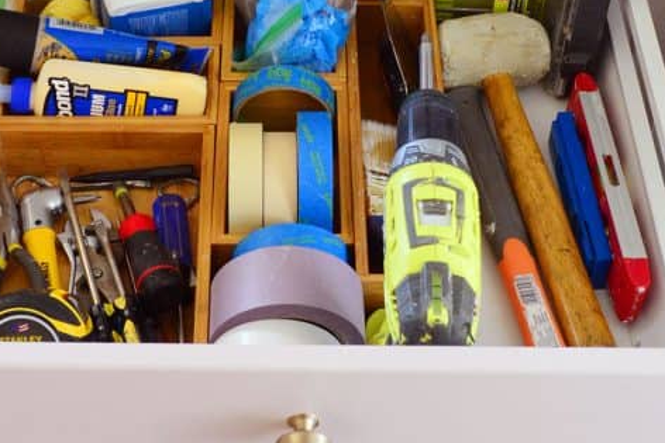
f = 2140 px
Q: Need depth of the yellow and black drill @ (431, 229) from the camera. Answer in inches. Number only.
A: 48.0
